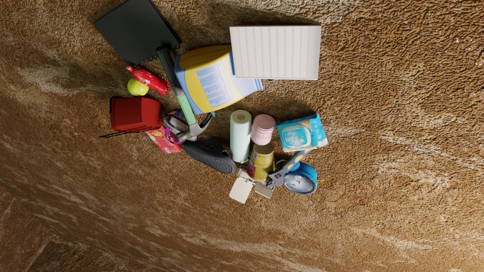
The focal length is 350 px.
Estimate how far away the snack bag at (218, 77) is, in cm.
94.0
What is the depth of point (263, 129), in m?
1.021
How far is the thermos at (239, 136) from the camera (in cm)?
112.7
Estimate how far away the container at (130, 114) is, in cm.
116.5
